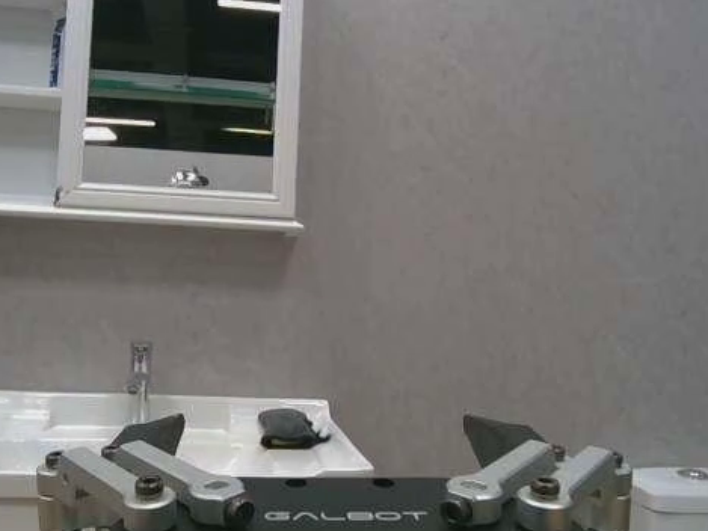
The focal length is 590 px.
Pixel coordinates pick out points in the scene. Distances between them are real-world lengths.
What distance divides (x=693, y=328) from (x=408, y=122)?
85.1 cm

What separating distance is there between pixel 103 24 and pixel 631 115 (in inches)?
48.33

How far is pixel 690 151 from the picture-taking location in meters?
1.528

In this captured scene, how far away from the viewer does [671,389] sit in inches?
58.03

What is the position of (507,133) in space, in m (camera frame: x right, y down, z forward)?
(0.357, -0.309, 1.438)

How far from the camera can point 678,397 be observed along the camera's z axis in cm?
147.7

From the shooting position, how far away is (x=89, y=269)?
122.0cm

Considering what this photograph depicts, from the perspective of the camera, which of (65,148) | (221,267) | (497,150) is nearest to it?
(65,148)

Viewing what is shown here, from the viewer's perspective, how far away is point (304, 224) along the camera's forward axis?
1.325 m

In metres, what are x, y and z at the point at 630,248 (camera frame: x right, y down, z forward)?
(0.656, -0.040, 1.481)

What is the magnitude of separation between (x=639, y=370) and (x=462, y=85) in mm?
796

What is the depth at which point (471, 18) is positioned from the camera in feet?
4.697

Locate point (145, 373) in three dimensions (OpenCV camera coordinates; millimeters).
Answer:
(-422, 218, 1153)

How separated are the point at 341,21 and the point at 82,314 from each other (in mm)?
874

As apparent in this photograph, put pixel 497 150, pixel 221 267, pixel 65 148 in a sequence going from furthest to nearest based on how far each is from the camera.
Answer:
pixel 497 150, pixel 221 267, pixel 65 148

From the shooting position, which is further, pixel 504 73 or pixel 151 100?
pixel 504 73

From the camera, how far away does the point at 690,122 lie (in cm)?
153.3

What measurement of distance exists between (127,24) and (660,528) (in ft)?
4.957

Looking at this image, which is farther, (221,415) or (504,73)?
(504,73)

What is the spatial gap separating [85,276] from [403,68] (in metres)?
0.855

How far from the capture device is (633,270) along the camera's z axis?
1478mm

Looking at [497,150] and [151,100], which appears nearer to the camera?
[151,100]

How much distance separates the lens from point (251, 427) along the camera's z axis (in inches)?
47.59
